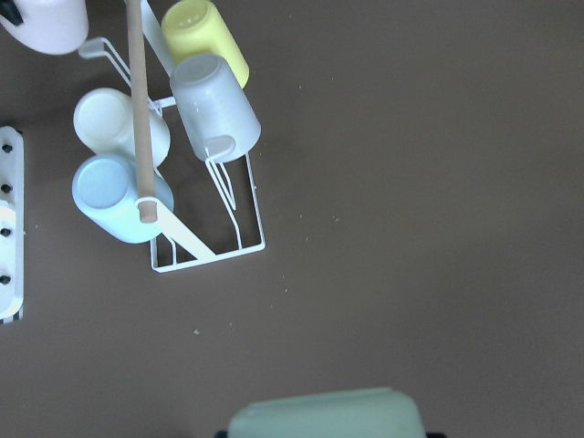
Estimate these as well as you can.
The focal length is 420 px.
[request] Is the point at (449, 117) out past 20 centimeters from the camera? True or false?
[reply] True
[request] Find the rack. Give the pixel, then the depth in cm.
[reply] (210, 255), 47 centimeters
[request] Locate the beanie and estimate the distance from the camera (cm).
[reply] Not in this picture
